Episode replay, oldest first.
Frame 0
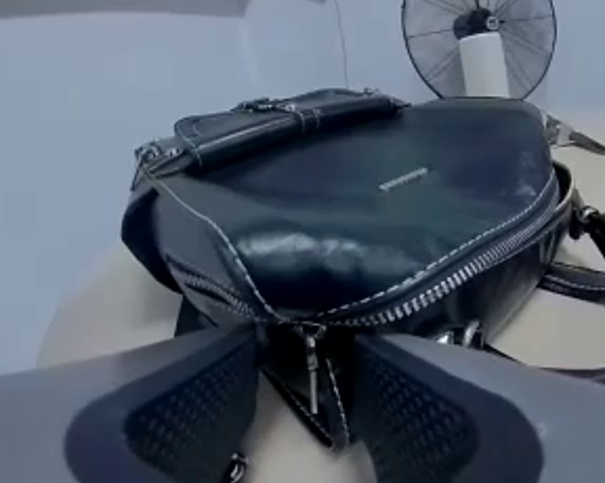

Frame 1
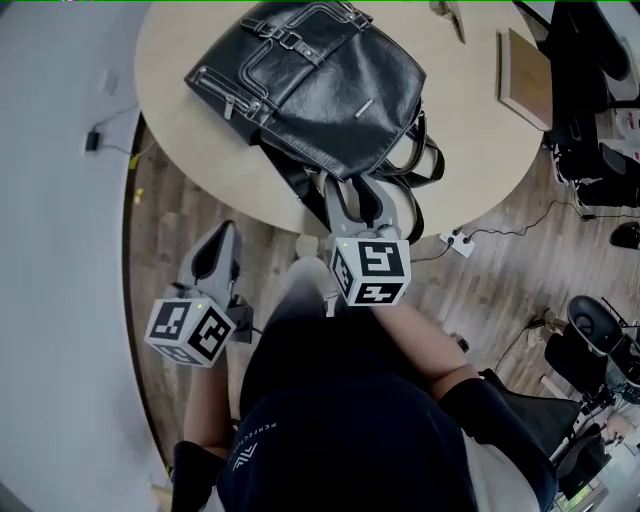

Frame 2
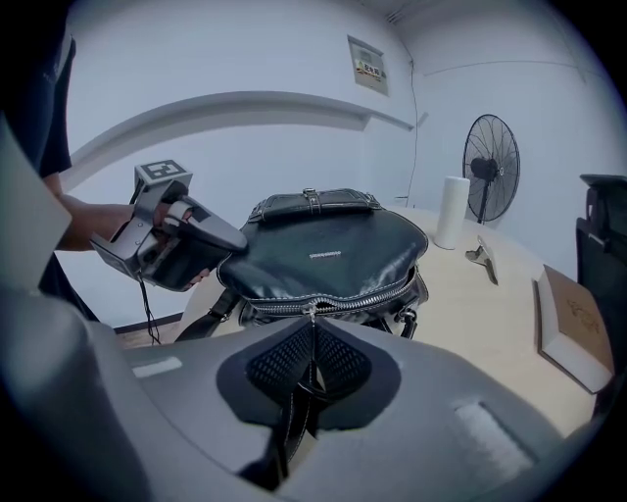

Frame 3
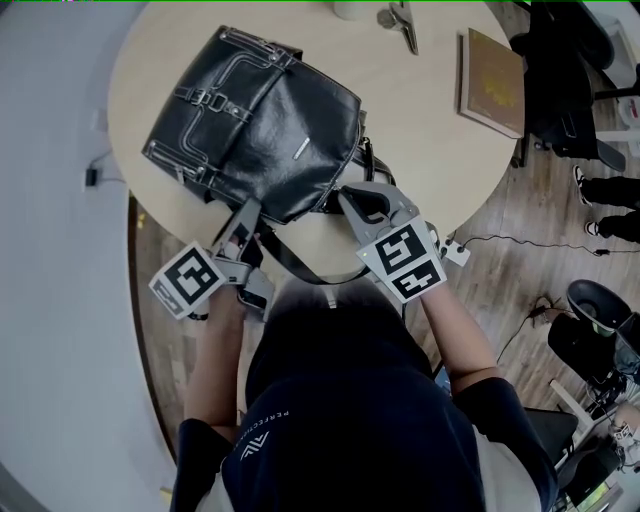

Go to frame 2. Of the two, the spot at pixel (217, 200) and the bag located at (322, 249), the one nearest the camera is the bag located at (322, 249).
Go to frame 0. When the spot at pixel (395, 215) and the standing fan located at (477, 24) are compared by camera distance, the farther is the standing fan located at (477, 24).
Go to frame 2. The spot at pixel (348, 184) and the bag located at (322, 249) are 116.2cm apart.
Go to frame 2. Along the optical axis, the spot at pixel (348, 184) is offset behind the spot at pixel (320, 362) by 107.6cm.
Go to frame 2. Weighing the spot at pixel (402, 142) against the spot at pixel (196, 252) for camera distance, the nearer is the spot at pixel (196, 252).
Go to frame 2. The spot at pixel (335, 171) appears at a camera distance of 107.8cm.
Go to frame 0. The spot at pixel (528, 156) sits 15.0cm from the camera.
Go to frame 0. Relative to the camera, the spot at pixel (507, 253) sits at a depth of 10.9cm.
